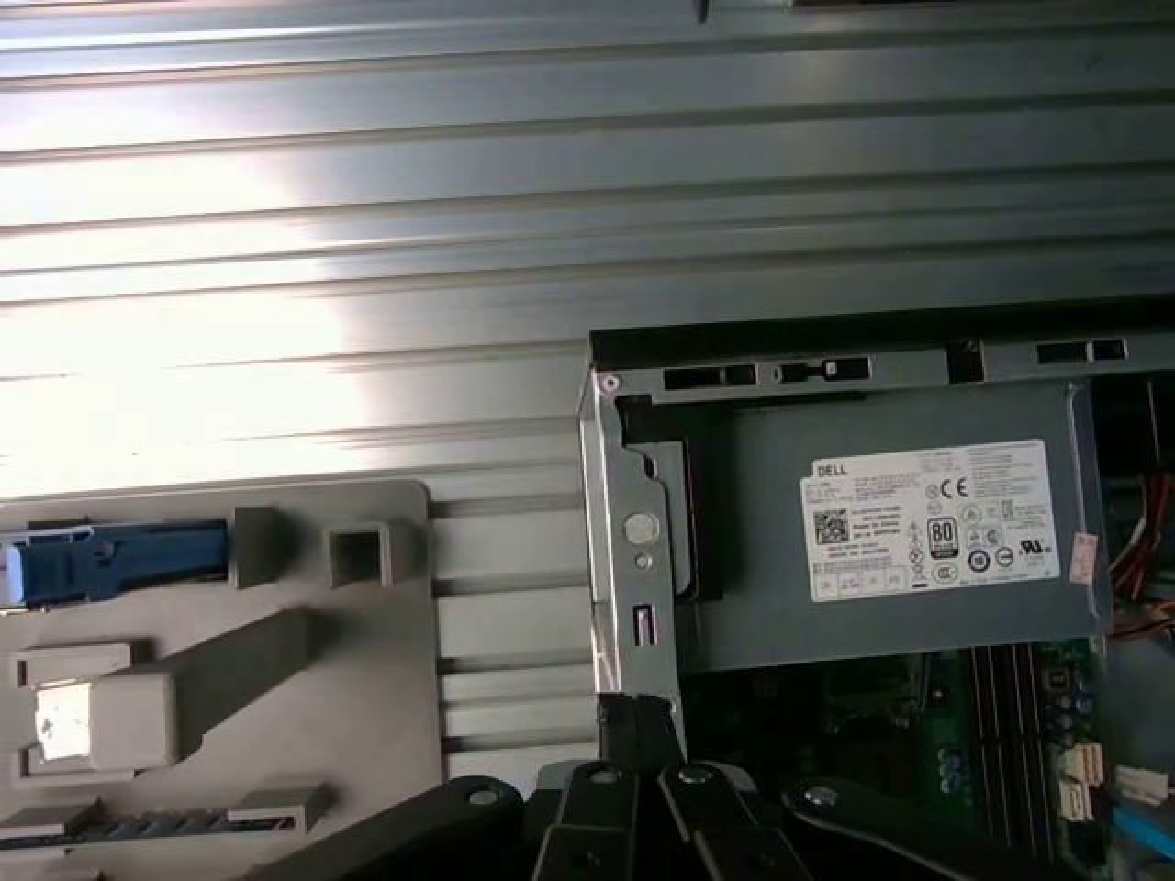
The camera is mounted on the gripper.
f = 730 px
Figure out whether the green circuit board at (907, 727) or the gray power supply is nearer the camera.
the gray power supply
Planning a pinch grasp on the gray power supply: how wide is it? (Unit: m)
around 0.078m
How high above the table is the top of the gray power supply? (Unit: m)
around 0.159m
